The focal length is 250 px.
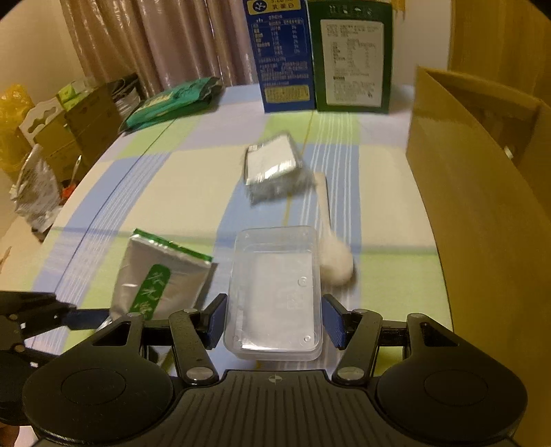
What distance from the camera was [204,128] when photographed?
42.0 cm

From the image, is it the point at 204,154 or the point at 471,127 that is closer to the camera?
the point at 471,127

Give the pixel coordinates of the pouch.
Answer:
[154,281]

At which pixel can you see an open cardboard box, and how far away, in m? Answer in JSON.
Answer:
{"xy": [482, 179], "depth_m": 0.122}

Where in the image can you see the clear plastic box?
(275, 292)

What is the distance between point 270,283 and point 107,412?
0.11 metres

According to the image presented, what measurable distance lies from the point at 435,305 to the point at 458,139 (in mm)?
136

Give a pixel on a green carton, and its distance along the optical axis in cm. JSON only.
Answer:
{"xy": [351, 56], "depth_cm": 30.4}

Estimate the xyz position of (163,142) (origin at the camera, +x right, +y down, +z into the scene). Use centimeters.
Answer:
(-20.3, -17.5, 41.7)

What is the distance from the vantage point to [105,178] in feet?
1.25

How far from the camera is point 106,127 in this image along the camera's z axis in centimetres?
98.5

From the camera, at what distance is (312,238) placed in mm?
150

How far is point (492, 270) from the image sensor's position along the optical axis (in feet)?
0.38

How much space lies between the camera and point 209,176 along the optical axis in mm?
327

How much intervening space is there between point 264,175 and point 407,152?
0.622ft

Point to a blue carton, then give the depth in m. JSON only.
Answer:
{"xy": [283, 58], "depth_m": 0.333}

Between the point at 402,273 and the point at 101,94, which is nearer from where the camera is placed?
the point at 402,273

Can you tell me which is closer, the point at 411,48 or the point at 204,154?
the point at 204,154

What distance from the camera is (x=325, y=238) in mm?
237

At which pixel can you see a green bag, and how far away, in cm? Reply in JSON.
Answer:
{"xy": [171, 101], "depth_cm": 44.1}

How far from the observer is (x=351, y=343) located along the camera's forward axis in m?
0.07

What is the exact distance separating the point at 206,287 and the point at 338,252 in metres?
0.12

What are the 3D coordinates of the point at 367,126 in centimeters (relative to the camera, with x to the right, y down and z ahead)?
(14.4, -17.4, 35.5)
